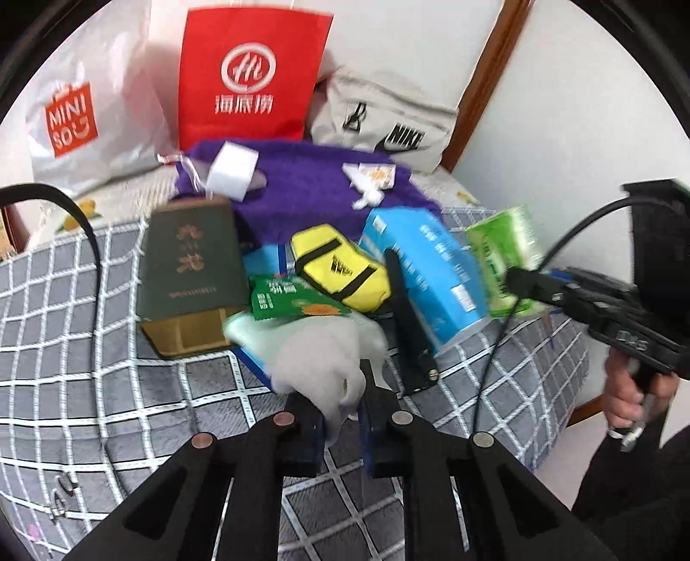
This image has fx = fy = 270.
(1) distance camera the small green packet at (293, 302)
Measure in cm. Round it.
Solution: 16 cm
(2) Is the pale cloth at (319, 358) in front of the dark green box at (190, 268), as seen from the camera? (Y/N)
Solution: Y
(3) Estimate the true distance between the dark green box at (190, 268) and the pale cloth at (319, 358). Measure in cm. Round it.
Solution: 12 cm
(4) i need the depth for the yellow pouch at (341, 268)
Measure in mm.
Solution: 258 mm
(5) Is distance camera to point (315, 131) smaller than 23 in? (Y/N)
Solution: Y
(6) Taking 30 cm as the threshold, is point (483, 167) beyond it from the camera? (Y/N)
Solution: Y
